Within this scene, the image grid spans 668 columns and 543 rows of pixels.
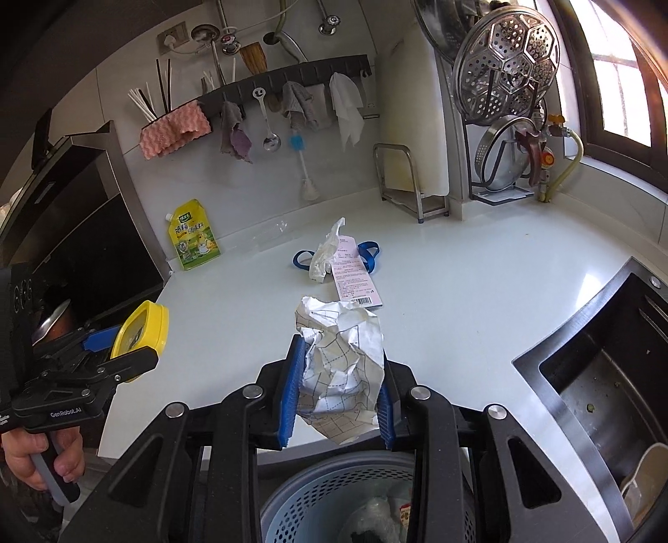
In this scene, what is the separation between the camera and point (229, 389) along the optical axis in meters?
0.282

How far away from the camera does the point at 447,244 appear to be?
435mm

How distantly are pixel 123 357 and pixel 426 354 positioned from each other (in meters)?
0.285

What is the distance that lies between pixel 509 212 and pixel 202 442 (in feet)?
2.164

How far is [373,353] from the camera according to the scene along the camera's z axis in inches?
3.73

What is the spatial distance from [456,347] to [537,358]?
0.100 metres

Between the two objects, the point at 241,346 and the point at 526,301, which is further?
the point at 241,346

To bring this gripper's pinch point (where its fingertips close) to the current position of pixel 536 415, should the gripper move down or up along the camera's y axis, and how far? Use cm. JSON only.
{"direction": "down", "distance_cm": 8.6}

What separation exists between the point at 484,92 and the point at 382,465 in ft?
1.929

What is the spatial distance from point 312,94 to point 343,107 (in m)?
0.099

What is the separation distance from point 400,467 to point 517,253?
38.0cm

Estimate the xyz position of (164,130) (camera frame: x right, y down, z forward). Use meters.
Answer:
(-0.389, -0.350, 0.407)

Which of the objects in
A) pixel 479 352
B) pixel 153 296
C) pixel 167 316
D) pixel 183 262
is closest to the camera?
pixel 167 316

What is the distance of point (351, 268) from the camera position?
0.415 meters

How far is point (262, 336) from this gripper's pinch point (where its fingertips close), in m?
0.250

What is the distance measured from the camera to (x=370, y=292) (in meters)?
0.364

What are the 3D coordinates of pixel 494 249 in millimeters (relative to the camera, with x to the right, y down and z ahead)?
(279, -62, 388)

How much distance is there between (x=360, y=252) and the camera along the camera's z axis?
449 millimetres

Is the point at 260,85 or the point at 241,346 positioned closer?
the point at 241,346

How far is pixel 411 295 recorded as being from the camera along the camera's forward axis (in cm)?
35.1

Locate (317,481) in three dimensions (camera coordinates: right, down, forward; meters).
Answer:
(-0.022, 0.238, 0.244)

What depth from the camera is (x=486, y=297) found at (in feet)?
1.002

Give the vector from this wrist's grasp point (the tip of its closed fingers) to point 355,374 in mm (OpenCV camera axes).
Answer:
(7, -2, -34)

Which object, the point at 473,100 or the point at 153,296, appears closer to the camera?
the point at 473,100

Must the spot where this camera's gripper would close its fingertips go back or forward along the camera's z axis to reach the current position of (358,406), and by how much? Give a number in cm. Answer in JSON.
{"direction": "back", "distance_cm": 3.2}

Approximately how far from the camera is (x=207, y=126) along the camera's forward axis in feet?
1.490

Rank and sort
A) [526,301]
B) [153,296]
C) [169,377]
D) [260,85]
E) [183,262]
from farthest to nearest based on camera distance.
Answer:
[183,262]
[153,296]
[260,85]
[169,377]
[526,301]
